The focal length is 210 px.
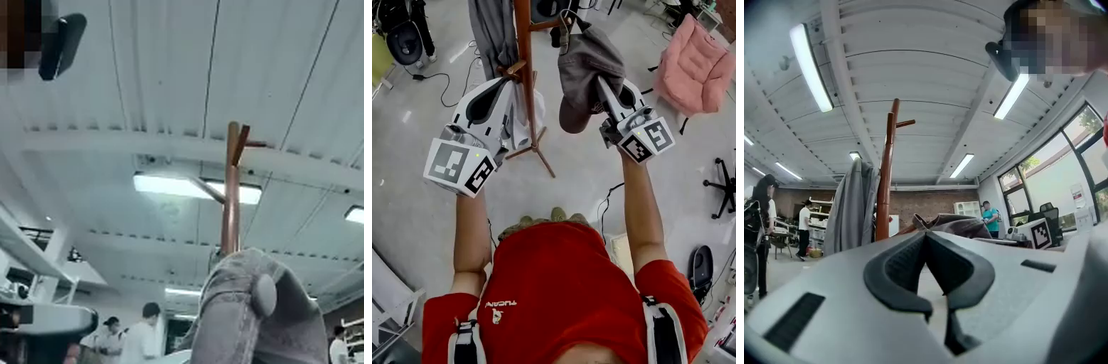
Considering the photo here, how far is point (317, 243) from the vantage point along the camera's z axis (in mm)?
2781

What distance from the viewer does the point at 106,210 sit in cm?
306.1

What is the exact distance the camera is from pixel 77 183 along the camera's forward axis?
274.0 cm

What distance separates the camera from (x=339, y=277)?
323.2 centimetres

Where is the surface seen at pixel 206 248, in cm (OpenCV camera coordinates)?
(36.6, 105.2, 327.9)

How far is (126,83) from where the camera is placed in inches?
70.35

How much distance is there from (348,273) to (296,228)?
5.810 feet

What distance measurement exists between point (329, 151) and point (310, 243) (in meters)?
1.72

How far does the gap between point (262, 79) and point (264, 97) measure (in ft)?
0.49

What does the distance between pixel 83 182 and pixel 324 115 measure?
2.69 m

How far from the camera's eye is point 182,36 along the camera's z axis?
4.809ft

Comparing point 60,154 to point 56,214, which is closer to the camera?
point 60,154

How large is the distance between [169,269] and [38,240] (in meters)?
3.79

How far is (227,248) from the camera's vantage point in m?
0.33

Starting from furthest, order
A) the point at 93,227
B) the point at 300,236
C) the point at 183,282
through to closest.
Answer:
the point at 183,282, the point at 93,227, the point at 300,236

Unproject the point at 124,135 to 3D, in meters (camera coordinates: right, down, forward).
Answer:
(-0.527, -0.439, 2.057)

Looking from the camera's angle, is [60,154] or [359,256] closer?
[60,154]

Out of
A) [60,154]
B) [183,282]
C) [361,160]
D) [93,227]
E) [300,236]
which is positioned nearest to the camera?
[361,160]

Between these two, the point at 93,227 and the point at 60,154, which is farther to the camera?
the point at 93,227

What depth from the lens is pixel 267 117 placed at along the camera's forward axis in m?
1.74

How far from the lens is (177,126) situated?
6.499 feet

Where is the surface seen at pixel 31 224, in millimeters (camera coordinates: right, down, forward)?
(-3732, 869, 4939)

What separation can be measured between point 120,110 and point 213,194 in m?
1.79
